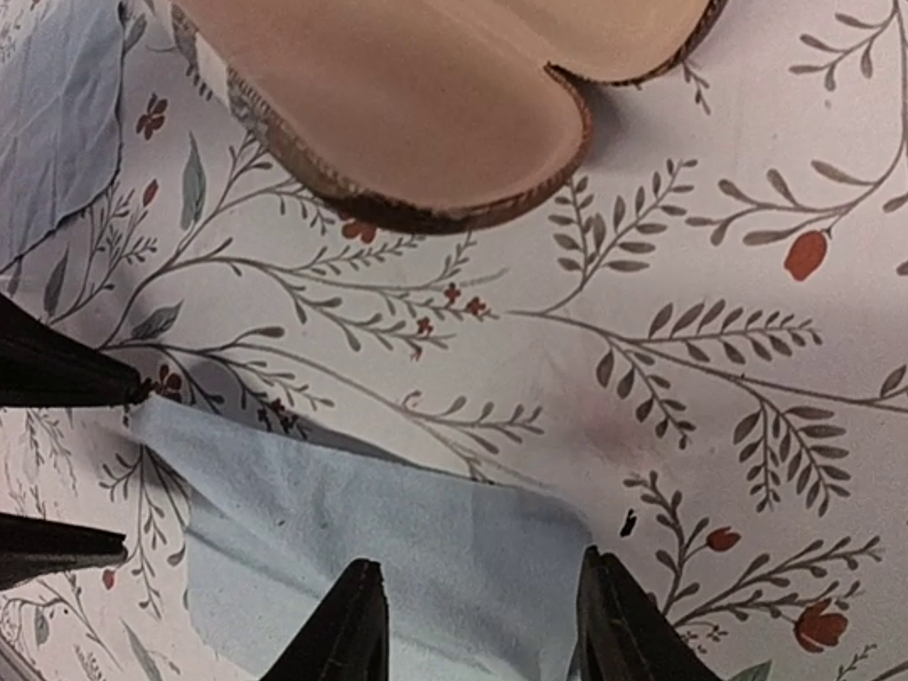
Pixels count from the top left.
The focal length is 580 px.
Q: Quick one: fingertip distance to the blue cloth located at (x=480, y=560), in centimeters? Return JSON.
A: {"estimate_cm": 3.0}
